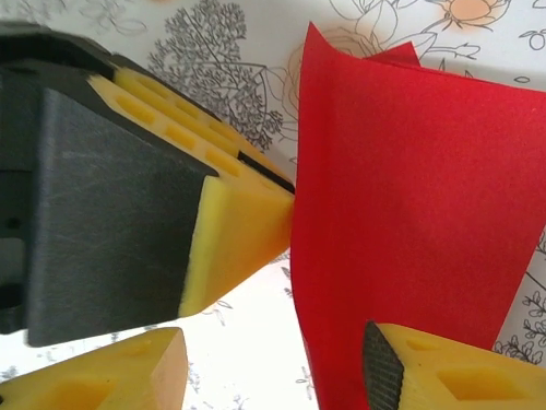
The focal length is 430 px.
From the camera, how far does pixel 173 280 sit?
9.6cm

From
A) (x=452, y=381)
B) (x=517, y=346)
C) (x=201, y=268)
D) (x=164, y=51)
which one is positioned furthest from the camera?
(x=164, y=51)

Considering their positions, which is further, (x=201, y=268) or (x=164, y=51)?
(x=164, y=51)

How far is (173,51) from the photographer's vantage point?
196 mm

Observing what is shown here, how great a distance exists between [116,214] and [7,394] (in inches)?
1.38

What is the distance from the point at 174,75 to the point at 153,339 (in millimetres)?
141

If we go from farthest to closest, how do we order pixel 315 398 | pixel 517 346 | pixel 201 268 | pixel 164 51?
pixel 164 51 > pixel 315 398 > pixel 517 346 > pixel 201 268

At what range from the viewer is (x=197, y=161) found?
0.299 ft

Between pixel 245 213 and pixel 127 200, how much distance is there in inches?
1.04

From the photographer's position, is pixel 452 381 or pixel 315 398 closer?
pixel 452 381

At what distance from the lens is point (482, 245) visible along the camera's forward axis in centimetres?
13.0

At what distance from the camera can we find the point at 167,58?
7.76 inches

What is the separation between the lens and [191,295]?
9.8cm

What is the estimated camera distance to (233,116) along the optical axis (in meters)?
0.180

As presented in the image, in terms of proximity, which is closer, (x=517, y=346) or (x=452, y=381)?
(x=452, y=381)

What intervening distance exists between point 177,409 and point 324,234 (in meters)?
0.074

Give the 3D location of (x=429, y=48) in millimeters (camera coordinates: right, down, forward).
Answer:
(57, -56, 151)

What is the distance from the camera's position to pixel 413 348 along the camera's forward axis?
80 mm

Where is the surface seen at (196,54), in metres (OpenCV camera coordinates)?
(-0.035, -0.069, 0.191)

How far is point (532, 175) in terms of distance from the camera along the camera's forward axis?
0.412 feet

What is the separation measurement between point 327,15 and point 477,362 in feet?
0.459

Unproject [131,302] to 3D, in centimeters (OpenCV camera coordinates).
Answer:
(-3.1, 2.1, 9.5)

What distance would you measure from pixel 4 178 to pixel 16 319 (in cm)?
3.6
